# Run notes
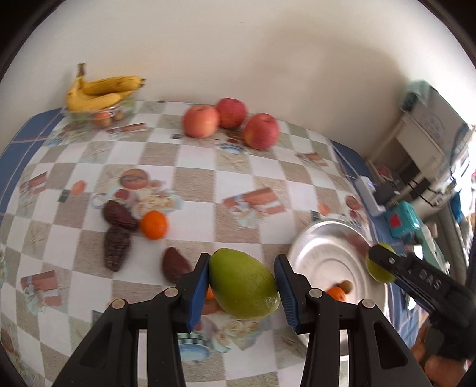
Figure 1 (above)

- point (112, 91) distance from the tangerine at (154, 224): 31.8 centimeters
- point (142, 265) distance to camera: 18.7 centimeters
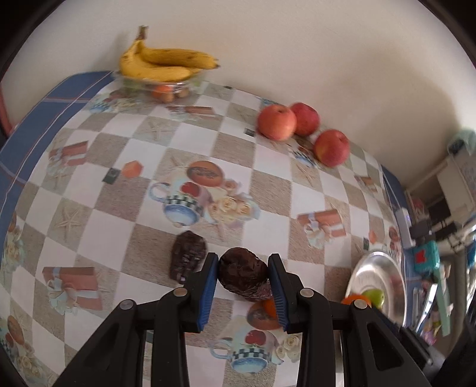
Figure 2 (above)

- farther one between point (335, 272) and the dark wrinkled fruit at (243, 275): point (335, 272)
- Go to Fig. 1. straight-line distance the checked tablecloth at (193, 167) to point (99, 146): 19.4 centimeters
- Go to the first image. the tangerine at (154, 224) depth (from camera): 19.1 centimeters
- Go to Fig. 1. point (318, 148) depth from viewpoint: 44.5 centimeters
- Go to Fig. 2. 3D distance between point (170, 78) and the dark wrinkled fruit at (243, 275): 32.4 centimeters
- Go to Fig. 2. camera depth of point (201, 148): 25.2 centimeters
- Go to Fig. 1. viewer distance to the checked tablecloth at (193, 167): 27.9 centimeters
